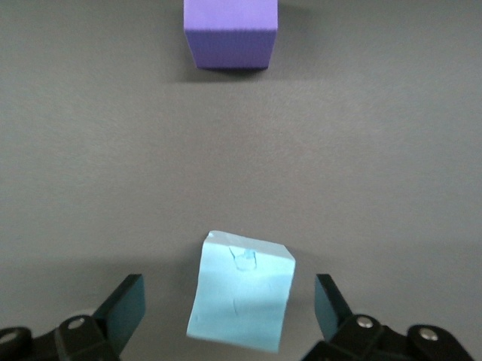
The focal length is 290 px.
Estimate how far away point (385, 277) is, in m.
0.245
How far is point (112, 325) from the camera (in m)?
0.116
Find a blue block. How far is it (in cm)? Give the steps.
Position in the image: (241, 301)
Endpoints: (197, 283), (288, 299)
Apparent span = √((288 − 197)² + (299 − 283)²) = 92 px
True span ≈ 5.7 cm
Depth = focal length × true span ÷ apparent span = 290 × 5.7 ÷ 92 = 18.0 cm
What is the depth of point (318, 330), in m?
0.242
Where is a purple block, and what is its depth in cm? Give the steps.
Position in the image: (230, 34)
Endpoints: (185, 34), (276, 34)
Apparent span = 276 − 185 = 91 px
True span ≈ 6.1 cm
Depth = focal length × true span ÷ apparent span = 290 × 6.1 ÷ 91 = 19.4 cm
